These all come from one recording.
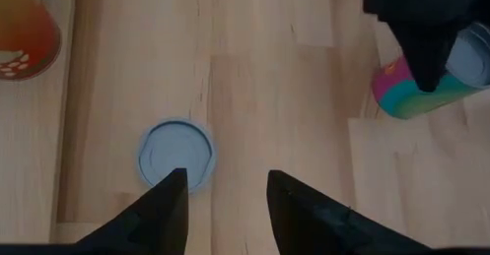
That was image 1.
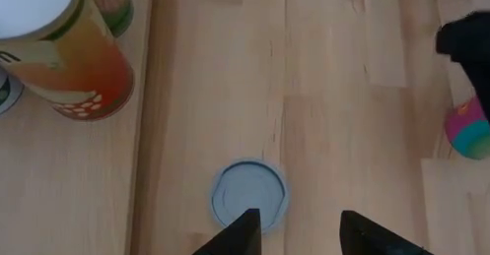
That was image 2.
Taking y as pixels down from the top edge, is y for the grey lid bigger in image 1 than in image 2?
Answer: No
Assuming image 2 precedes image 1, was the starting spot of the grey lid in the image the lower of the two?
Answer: Yes
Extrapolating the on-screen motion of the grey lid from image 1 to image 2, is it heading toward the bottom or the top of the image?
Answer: The bottom
